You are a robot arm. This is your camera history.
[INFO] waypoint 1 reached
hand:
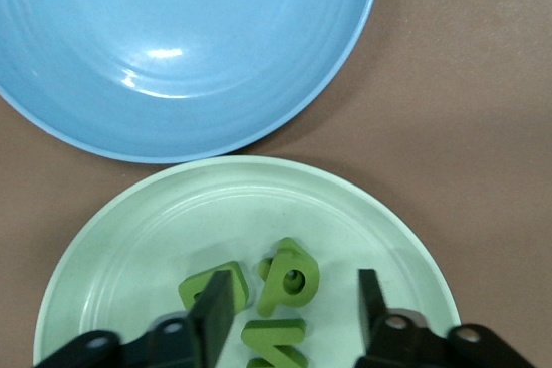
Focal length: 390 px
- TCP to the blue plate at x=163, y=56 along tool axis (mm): 46
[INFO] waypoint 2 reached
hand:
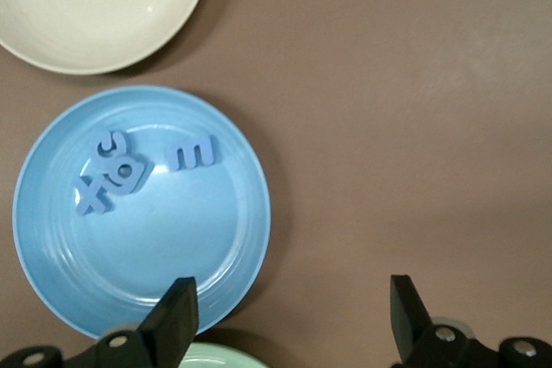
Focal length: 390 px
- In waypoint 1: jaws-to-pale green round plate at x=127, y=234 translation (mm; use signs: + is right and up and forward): [-84, +13, +29]
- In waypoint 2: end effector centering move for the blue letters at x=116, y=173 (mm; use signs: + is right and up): [-150, +20]
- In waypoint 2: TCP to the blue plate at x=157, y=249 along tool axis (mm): 147
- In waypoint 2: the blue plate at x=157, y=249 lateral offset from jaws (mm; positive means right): -120
